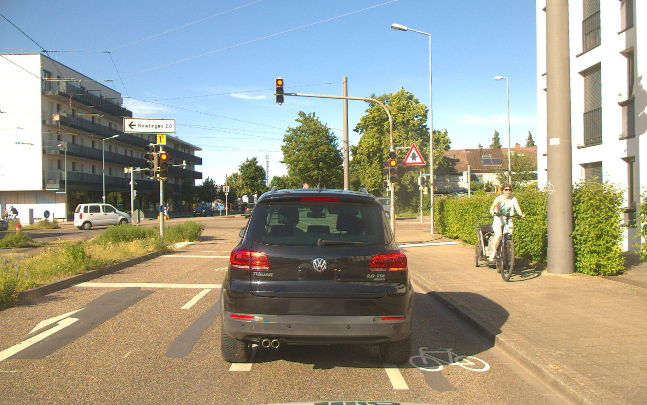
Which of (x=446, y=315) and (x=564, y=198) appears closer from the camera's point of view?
(x=446, y=315)

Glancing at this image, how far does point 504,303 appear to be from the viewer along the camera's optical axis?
793 centimetres

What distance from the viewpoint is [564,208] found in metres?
10.7

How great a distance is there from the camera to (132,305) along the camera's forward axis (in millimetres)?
8131

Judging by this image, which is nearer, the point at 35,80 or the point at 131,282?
the point at 131,282

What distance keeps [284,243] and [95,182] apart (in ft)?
226

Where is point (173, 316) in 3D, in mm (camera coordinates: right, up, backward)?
(-2112, -1515, -7407)

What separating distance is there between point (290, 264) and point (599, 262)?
319 inches

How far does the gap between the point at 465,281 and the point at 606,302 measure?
2823 mm

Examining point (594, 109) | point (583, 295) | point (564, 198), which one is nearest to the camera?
point (583, 295)

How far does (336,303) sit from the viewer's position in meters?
4.71

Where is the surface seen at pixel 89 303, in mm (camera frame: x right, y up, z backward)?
(-3586, -1489, -8167)

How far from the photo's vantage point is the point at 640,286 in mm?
8760

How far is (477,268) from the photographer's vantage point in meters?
11.9

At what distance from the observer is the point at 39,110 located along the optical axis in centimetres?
5556

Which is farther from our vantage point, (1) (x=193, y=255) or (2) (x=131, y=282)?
(1) (x=193, y=255)

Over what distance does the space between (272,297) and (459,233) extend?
16417 millimetres

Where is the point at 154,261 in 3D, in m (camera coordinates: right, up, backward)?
(-4.50, -1.54, -14.05)

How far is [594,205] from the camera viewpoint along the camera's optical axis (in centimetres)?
1058

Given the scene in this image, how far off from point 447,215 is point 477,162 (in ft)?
180

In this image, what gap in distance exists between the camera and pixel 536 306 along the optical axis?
753 cm

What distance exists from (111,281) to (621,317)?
8757 mm

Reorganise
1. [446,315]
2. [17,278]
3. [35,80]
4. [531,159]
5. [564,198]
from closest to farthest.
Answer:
[446,315]
[17,278]
[564,198]
[35,80]
[531,159]
